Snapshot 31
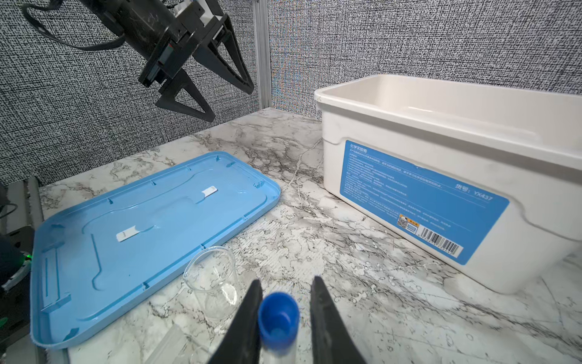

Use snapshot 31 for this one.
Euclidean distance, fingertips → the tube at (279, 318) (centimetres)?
1.8 cm
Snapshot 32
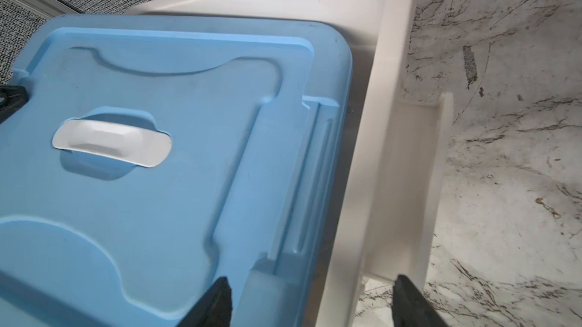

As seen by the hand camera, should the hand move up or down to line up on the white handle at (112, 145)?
Up
